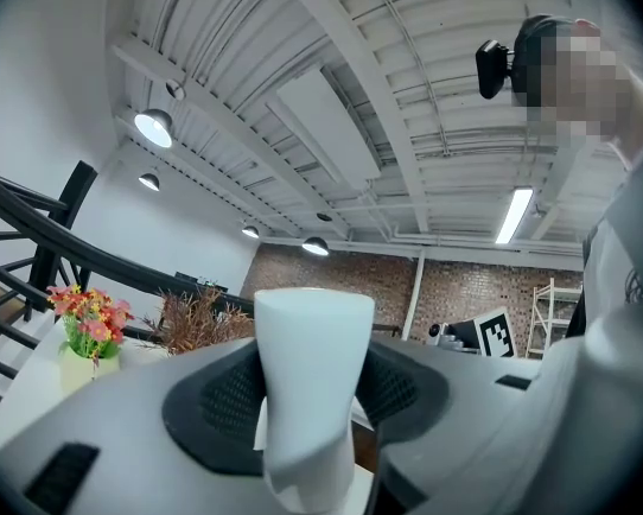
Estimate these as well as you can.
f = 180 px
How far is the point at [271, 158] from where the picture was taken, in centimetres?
334.2 centimetres
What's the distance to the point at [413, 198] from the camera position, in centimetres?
309.7 centimetres
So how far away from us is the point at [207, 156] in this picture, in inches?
158.1 inches
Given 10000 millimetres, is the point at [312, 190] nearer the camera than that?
yep
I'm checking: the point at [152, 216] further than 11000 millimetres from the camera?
nope
